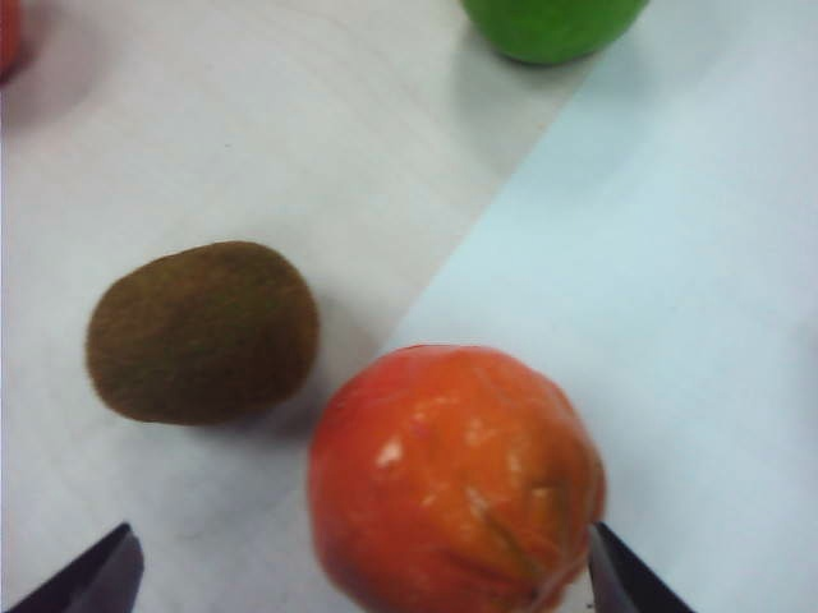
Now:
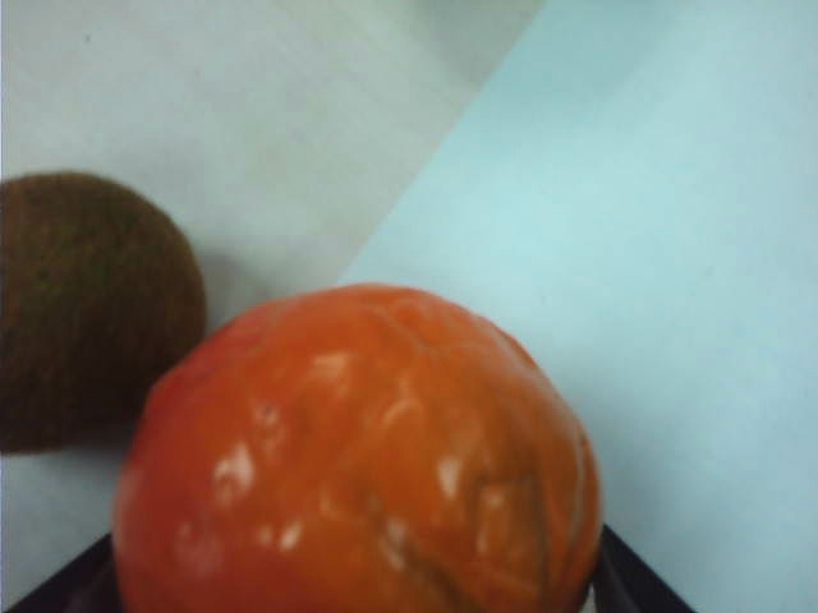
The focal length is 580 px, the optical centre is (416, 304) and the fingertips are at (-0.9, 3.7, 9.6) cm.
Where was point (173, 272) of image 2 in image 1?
[305, 307]
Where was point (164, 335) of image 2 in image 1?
[300, 347]
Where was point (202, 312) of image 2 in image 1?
[322, 332]
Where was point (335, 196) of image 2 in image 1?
[404, 255]
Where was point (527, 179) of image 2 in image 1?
[540, 242]
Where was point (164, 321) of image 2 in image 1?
[300, 338]
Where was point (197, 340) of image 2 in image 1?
[318, 351]
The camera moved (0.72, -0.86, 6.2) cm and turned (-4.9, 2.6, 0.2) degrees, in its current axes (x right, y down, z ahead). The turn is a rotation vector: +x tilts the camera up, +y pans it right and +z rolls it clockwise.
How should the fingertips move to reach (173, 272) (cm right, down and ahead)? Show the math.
In image 1: (305, 307)
Lens distortion: small
Without the rotation = (305, 307) rotated by (4.9, -2.6, -0.2) degrees = (277, 258)
Parallax in x = 277 - 173 = 104 px
Pixels from centre = 277 - 416 = -139 px
Depth = (focal length * move right - pixels from centre * move ahead) / parallax = (580 * 0.72 - (-139) * 6.2) / 104 = (417.6 - (-861.8)) / 104 = 1279.4 / 104 = 12.3 cm
Right of the camera = (x - centre x) * depth / focal length = (173 - 416) * 12.3 / 580 = -5.2 cm
Down from the camera = (y - centre y) * depth / focal length = (272 - 304) * 12.3 / 580 = -0.7 cm
Offset = (right, down, depth) - fingertips = (-5.2, -0.7, 12.3) - (-0.9, 3.7, 9.6) = (-4.3, -4.4, 2.7) cm
Between the fingers? no
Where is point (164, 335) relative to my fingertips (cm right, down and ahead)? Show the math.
In image 1: (300, 347)
Lens distortion: small
Without the rotation = (300, 347) rotated by (4.9, -2.6, -0.2) degrees = (273, 298)
Parallax in x = 273 - 164 = 109 px
Pixels from centre = 273 - 416 = -143 px
Depth = (focal length * move right - pixels from centre * move ahead) / parallax = (580 * 0.72 - (-143) * 6.2) / 109 = (417.6 - (-886.6)) / 109 = 1304.2 / 109 = 12.0 cm
Right of the camera = (x - centre x) * depth / focal length = (164 - 416) * 12.0 / 580 = -5.2 cm
Down from the camera = (y - centre y) * depth / focal length = (335 - 304) * 12.0 / 580 = 0.6 cm
Offset = (right, down, depth) - fingertips = (-5.2, 0.6, 12.0) - (-0.9, 3.7, 9.6) = (-4.3, -3.1, 2.4) cm
Between the fingers? no
